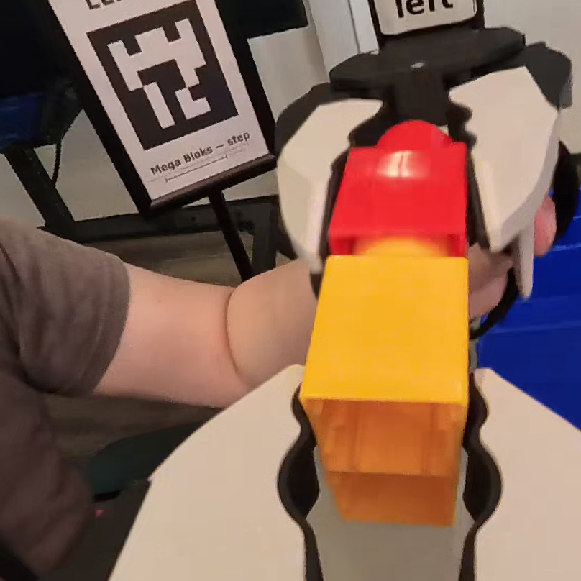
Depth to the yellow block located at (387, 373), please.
0.105 metres

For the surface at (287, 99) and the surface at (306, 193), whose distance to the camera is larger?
The surface at (287, 99)

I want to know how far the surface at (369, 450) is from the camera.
0.114 metres

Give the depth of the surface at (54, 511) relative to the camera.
0.416 metres

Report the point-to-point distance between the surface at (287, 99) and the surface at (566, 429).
2.868 metres

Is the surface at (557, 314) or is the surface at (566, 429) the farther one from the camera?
The surface at (557, 314)

